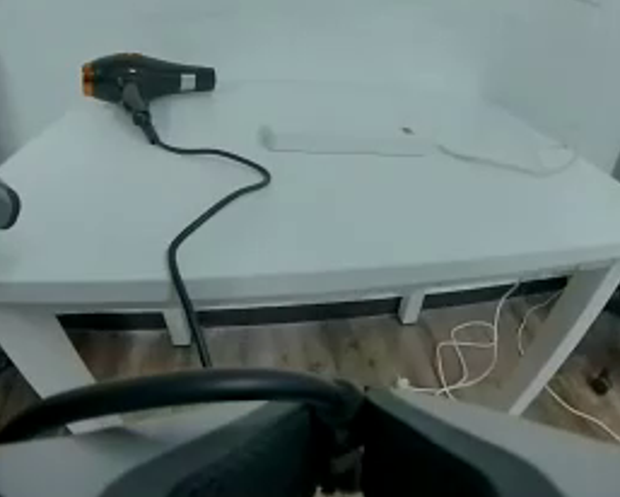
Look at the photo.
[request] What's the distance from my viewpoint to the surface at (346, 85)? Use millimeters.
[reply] It's 752 mm away.
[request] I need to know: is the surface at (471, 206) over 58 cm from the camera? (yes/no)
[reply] no
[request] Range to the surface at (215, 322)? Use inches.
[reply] Somewhere near 47.3 in.
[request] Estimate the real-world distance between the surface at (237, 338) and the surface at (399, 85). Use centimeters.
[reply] Somewhere around 89.5 cm.
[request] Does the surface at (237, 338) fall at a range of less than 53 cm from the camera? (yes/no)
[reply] no
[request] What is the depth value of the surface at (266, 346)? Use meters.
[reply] 1.152 m or so.
